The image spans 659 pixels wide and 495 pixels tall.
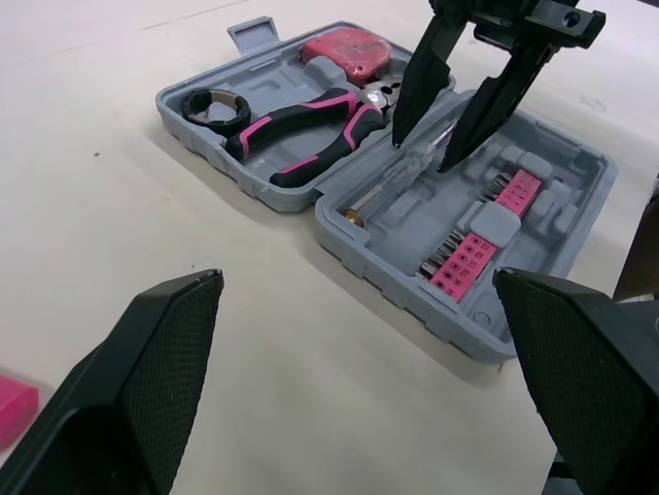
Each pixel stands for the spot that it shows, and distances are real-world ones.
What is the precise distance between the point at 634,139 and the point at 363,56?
0.744 ft

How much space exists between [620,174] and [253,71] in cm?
26.8

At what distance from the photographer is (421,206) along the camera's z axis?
0.727 ft

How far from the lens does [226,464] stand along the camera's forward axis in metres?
0.14

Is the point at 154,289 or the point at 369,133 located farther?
the point at 369,133

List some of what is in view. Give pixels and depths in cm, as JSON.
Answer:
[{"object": "pliers", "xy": [344, 144], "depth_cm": 23.8}, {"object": "open tool case", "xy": [412, 295], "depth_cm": 17.6}]

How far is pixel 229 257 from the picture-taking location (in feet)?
0.63

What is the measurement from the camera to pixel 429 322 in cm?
17.7

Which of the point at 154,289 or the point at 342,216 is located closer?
the point at 154,289

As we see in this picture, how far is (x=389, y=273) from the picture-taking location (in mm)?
180

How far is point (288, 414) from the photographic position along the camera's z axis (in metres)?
0.15

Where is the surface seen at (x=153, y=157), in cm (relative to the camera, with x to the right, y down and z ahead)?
(-9.4, -5.1, 22.6)

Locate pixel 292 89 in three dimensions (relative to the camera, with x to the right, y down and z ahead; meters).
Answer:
(-0.020, -0.107, 0.272)

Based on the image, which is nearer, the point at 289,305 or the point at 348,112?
the point at 289,305

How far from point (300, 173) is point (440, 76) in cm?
9.9

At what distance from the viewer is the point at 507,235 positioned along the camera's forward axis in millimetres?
208

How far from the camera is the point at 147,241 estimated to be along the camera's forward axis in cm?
19.3
